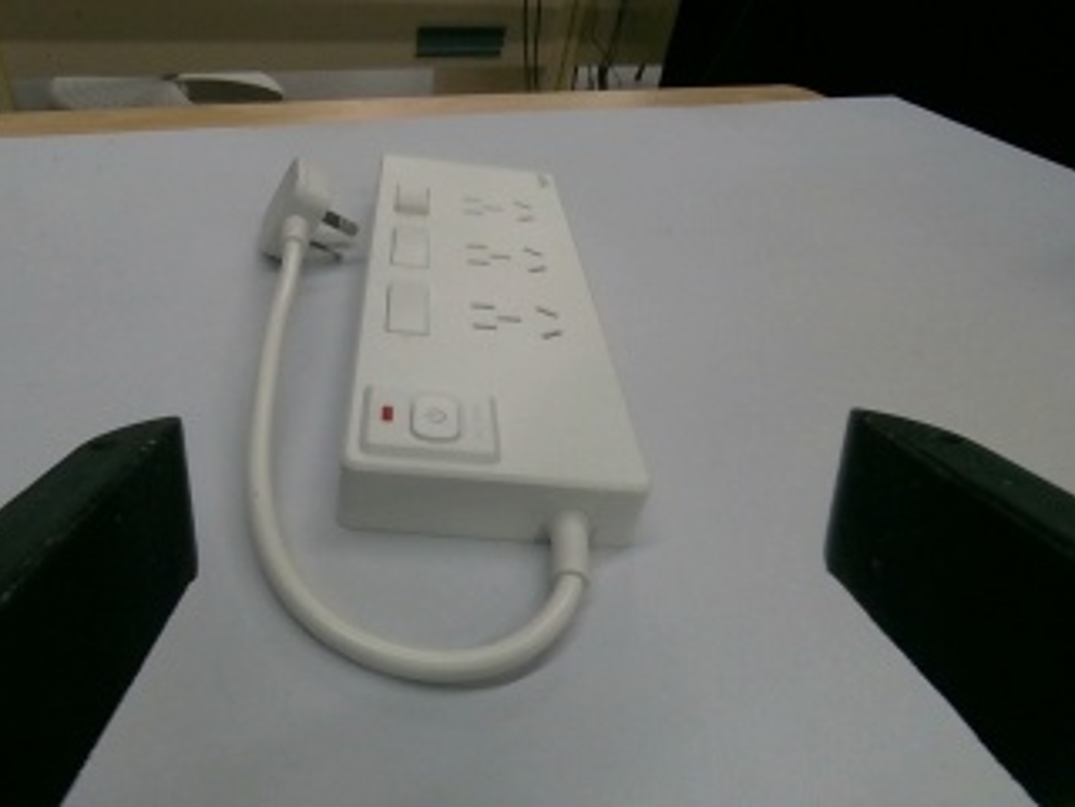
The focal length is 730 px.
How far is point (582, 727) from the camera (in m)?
0.170
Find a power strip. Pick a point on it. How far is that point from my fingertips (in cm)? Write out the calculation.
Where the fingertips would meet: at (496, 452), depth ≈ 11.4 cm
Power strip: at (488, 438), depth ≈ 20.5 cm
Forward = object depth - fingertip depth = 20.5 - 11.4 = 9.1 cm
Right of the fingertips ≈ 0.6 cm
Down from the fingertips ≈ 0.2 cm
Total distance = √(forward² + right² + down²) = √(9.1² + 0.6² + 0.2²) = 9.1 cm
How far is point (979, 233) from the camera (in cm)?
44.2
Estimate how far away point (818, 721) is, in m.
0.179
